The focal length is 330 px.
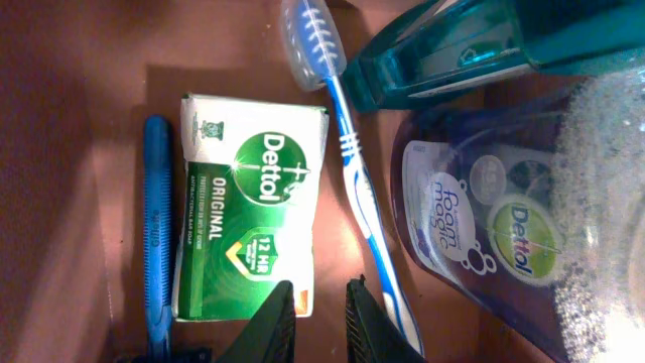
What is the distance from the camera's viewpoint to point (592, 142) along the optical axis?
7.0cm

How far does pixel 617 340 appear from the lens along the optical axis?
0.071 m

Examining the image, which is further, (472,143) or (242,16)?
(242,16)

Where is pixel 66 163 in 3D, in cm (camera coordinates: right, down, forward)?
(-9.4, -0.7, 11.9)

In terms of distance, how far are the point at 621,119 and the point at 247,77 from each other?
0.424 ft

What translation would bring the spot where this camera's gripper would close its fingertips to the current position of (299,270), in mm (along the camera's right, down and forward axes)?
(-8, 2, 36)

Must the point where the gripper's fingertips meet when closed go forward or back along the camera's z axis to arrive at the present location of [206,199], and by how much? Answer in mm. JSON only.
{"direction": "forward", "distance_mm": 25}

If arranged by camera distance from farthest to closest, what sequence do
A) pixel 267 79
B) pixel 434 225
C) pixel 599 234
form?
pixel 267 79, pixel 434 225, pixel 599 234

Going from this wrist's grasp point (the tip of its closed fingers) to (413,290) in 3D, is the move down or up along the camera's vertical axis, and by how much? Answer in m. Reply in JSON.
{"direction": "down", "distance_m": 0.025}

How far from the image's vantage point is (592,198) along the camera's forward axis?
69 millimetres

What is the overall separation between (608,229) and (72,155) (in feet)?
0.541

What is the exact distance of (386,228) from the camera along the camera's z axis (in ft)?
0.553

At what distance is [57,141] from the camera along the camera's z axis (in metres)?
0.114

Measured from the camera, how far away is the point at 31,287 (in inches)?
3.70

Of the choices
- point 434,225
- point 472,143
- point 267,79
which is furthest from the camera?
point 267,79

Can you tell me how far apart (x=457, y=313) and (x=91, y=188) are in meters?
0.191

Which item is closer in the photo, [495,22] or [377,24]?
[495,22]

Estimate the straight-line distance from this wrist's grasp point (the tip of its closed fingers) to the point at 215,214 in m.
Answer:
0.051

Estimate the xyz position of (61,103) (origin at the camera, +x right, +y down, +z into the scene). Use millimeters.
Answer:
(-95, -29, 117)

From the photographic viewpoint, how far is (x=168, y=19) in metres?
0.137

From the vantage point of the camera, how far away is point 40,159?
4.06 inches

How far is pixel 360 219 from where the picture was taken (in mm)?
151

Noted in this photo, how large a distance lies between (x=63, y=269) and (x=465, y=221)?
0.452 feet

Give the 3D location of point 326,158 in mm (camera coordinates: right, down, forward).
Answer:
(1, -11, 158)

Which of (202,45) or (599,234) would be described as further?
(202,45)

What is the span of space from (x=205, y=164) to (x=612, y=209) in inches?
4.55

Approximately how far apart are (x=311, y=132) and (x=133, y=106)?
78mm
